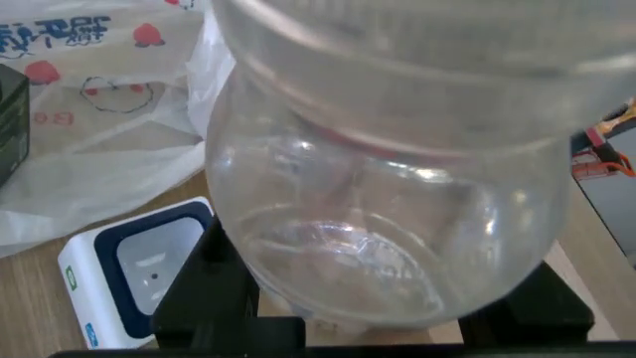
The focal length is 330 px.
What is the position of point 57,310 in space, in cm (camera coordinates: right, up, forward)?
(-19.9, -10.2, 24.7)

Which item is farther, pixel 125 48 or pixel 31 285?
pixel 125 48

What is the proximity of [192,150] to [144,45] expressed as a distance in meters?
0.115

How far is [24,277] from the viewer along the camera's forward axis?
24.5 centimetres

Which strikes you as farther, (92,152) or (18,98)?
(92,152)

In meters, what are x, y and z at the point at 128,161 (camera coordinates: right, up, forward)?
(-0.185, 0.016, 0.319)

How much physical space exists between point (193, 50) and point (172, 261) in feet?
0.727

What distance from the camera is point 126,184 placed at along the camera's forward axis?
0.929 ft

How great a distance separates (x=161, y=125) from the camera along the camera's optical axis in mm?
357

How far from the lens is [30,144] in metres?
0.283

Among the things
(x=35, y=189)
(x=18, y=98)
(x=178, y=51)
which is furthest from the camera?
(x=178, y=51)

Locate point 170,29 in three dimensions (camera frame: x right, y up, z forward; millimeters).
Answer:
(-144, 146, 318)

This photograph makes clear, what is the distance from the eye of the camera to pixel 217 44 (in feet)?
1.038

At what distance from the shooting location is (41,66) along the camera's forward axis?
1.014 ft

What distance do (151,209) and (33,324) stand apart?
11.3 cm

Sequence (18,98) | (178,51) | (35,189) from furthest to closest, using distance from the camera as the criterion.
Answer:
(178,51) > (35,189) > (18,98)

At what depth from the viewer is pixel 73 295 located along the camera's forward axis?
245 millimetres

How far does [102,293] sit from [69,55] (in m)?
0.239

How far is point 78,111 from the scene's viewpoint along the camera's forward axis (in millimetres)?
316

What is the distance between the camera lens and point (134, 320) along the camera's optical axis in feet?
0.719

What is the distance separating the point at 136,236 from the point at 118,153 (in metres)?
0.122

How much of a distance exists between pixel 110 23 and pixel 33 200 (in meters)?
0.167
